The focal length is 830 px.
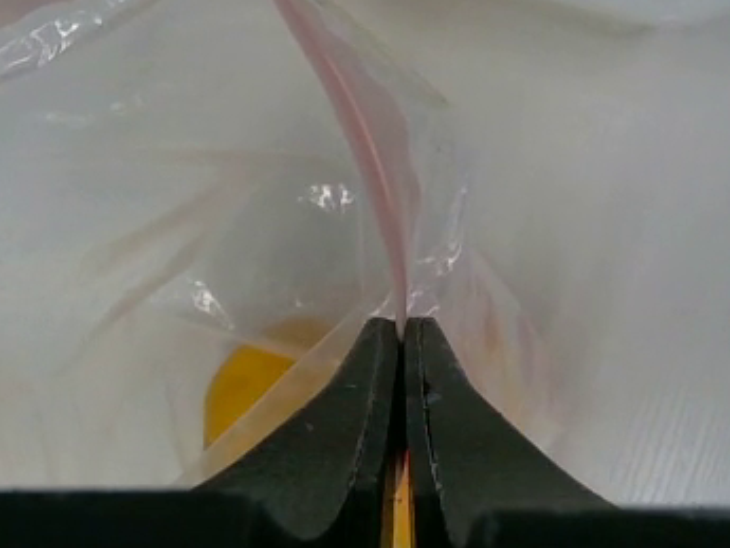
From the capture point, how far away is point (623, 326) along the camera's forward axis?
1.271 feet

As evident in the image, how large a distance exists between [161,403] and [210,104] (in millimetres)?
139

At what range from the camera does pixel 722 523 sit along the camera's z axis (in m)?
0.034

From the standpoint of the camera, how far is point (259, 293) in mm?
381

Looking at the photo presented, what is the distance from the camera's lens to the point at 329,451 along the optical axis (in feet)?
0.292

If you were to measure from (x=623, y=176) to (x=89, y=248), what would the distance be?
25.5 cm

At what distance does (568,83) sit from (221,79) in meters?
0.172

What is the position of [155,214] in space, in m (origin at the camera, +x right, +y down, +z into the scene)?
(-0.094, -0.027, 0.382)

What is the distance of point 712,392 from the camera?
376 millimetres

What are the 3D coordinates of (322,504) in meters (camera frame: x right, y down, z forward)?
(-0.004, 0.020, 0.073)

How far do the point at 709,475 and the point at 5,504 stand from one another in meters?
0.386

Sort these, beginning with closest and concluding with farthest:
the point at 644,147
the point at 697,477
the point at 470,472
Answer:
the point at 470,472, the point at 697,477, the point at 644,147

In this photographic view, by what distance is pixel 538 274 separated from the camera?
0.398 meters

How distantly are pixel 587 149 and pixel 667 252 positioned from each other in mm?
64

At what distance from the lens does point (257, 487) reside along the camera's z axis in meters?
0.078

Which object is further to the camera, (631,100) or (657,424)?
(631,100)

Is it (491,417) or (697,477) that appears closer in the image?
(491,417)

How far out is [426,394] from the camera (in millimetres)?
107

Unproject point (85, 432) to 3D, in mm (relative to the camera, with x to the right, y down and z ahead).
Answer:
(-130, 74, 402)

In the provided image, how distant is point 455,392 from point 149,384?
0.310 metres

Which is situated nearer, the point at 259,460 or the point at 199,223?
the point at 259,460

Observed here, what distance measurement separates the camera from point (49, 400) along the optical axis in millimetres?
403

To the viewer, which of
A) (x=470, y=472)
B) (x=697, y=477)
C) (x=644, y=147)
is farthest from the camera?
(x=644, y=147)
